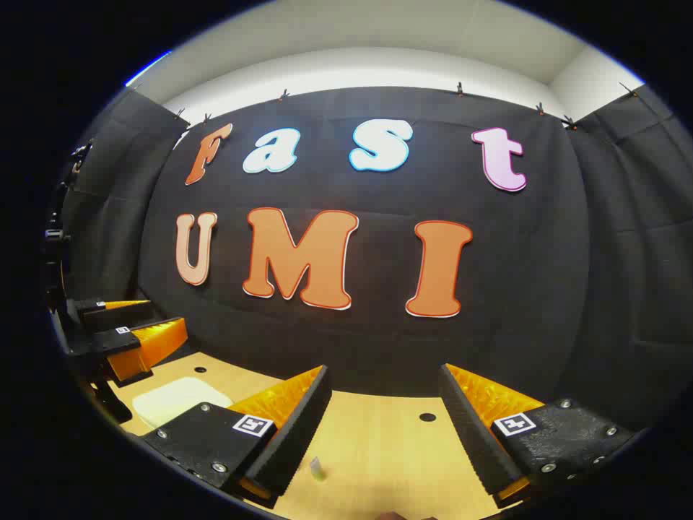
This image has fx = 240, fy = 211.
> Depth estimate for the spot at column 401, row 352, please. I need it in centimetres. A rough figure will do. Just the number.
62
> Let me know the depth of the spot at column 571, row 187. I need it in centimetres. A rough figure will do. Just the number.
46
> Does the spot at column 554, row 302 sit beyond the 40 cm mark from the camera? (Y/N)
Y
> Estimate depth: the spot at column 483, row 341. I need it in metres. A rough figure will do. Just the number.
0.57
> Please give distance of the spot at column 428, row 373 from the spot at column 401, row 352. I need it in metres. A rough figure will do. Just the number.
0.13
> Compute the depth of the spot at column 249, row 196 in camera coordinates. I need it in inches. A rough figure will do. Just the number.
29
